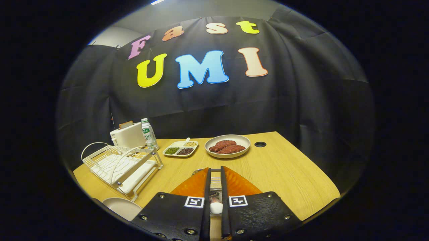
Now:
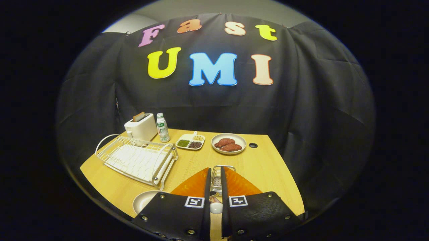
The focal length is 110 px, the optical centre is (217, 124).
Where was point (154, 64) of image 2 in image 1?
[142, 73]
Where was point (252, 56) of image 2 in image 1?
[239, 50]
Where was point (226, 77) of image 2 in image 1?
[216, 74]
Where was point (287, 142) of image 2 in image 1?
[302, 135]
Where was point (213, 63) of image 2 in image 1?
[200, 62]
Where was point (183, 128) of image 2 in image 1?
[177, 137]
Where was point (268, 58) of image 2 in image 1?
[256, 49]
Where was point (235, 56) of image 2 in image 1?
[221, 52]
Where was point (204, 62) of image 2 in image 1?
[190, 63]
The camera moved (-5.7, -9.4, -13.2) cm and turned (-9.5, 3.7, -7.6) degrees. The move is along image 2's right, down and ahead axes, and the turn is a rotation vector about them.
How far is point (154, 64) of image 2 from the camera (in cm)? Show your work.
In image 1: (142, 73)
Lens distortion: too large to triangulate
Estimated depth ~ 64.5 cm
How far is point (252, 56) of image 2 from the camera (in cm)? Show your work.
In image 1: (239, 50)
Lens distortion: too large to triangulate
Estimated depth ~ 64.5 cm
